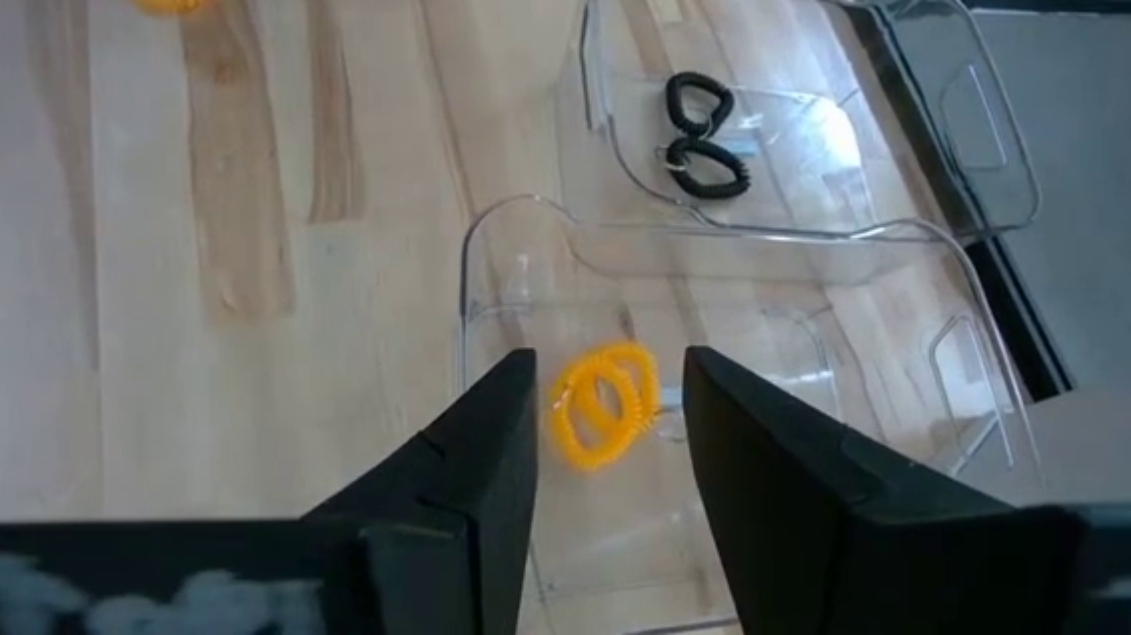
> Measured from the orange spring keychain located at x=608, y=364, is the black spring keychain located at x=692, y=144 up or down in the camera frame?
Up
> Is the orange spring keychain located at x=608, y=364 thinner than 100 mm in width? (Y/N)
Y
